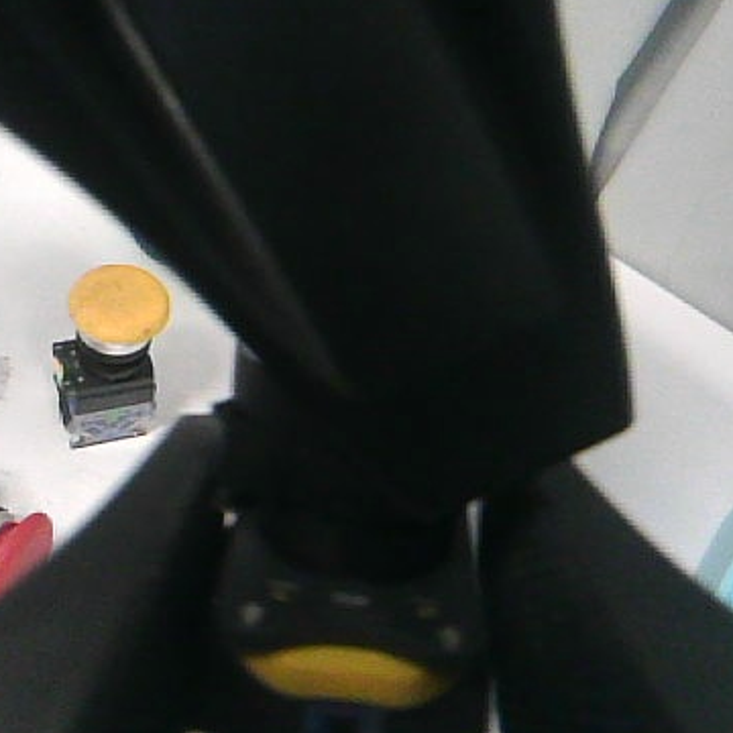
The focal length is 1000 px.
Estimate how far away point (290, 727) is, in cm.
8.8
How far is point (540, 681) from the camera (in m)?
0.085
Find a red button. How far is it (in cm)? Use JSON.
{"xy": [21, 544], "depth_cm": 35.0}
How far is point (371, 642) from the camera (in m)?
0.084
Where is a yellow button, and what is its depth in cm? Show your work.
Location: (121, 308)
Opposite edges: (70, 306), (170, 306)
Size in pixels = 170 - 70 = 100 px
Physical size ≈ 3.7 cm
Distance = focal length · physical size / size in pixels = 1000 · 3.7 / 100 = 37.0 cm
